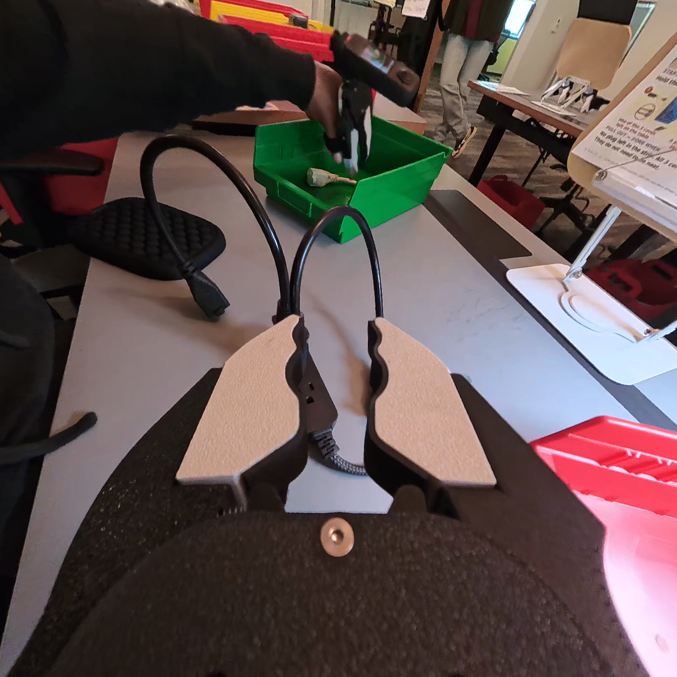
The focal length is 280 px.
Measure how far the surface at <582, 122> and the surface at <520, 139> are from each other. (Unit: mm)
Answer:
3295 millimeters
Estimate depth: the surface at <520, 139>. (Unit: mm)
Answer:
I'd say 3971 millimeters.
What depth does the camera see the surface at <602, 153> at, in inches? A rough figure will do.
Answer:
That's 14 inches.
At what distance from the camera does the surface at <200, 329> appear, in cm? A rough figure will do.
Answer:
I'd estimate 31 centimeters.
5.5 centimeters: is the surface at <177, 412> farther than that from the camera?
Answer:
yes
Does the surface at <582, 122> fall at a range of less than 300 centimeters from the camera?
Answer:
yes
